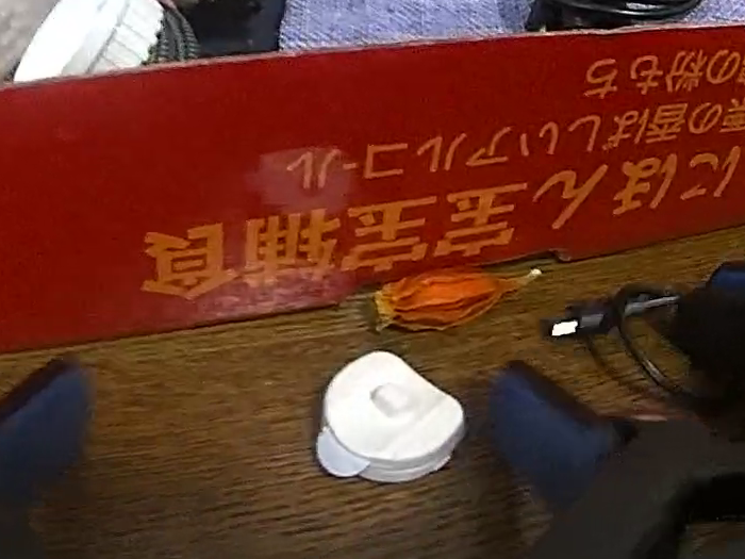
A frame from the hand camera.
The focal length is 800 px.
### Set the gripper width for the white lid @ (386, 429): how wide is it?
The white lid @ (386, 429) is approximately 2.8 cm in width.

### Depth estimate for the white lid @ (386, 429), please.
Seen from the camera, the white lid @ (386, 429) lies at a depth of 14.8 cm.

